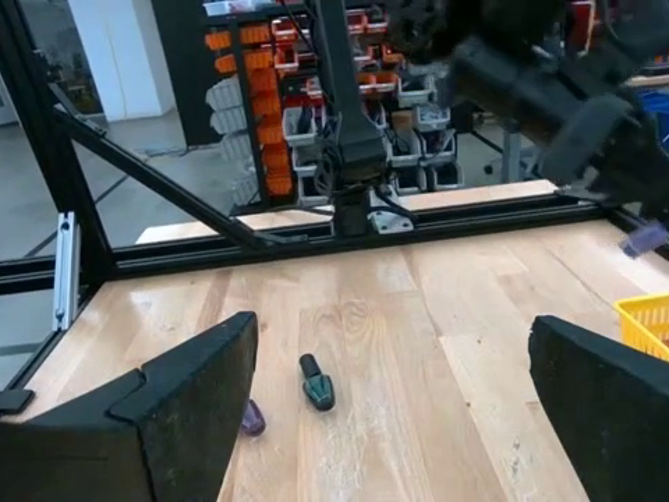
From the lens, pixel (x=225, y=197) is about 310.3 centimetres away.
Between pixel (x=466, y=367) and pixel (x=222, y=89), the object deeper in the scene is pixel (x=222, y=89).
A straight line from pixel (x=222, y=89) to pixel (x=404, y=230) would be 217.1 centimetres long.
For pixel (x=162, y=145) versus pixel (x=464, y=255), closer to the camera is pixel (x=464, y=255).
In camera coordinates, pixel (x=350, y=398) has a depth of 38.9 centimetres.
